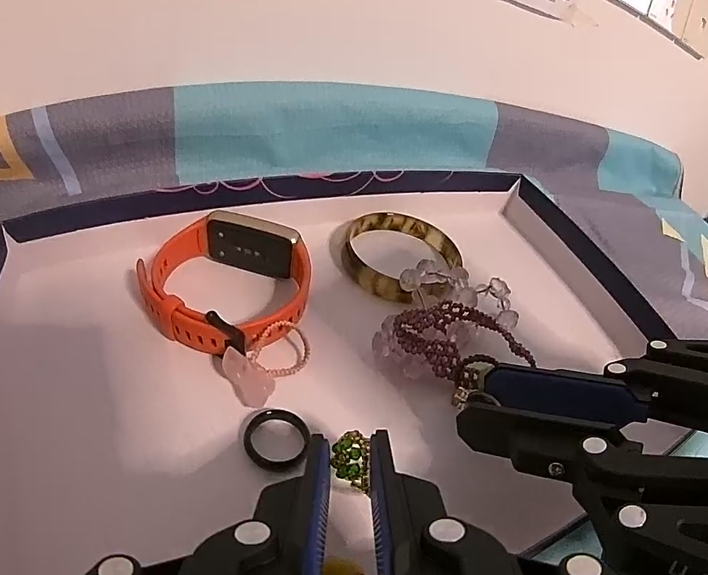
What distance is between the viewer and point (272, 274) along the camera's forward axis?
19.4 cm

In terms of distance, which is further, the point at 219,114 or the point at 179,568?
the point at 219,114

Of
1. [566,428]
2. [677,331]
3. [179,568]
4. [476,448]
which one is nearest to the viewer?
[179,568]

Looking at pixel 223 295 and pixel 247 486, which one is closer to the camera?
pixel 247 486

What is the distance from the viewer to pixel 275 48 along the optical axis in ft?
0.87

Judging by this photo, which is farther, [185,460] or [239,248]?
[239,248]

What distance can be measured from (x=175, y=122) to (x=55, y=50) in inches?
3.84

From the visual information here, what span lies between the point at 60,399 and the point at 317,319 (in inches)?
4.24

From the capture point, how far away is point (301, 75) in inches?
11.16

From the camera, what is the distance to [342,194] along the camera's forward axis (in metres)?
0.23

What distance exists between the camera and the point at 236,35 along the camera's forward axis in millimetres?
248

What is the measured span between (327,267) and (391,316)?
45 mm

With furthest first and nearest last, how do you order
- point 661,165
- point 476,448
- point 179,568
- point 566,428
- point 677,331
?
point 661,165
point 677,331
point 476,448
point 566,428
point 179,568

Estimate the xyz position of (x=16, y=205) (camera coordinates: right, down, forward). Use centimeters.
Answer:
(-21.9, -6.0, 22.7)

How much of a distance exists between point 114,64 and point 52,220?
12.6 centimetres

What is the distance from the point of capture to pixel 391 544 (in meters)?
0.07

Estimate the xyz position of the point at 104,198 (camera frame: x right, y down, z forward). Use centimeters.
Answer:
(-11.0, -4.2, 17.4)

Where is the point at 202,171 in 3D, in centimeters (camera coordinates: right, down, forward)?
(-9.9, -7.8, 27.6)

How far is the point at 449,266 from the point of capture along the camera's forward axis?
226 millimetres

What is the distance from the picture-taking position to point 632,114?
1.386 feet

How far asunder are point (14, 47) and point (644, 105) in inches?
23.70

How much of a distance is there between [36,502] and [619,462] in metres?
0.17

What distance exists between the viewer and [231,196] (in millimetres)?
203
